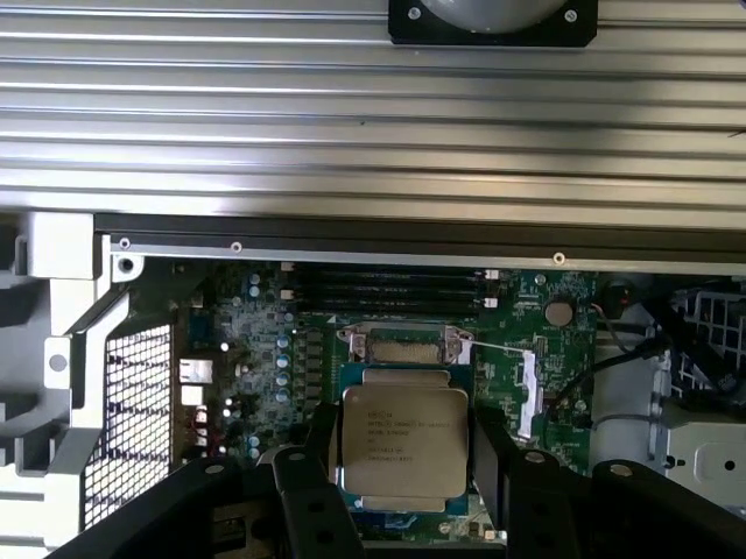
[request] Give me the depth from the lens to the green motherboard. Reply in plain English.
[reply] I'd estimate 13.9 inches.
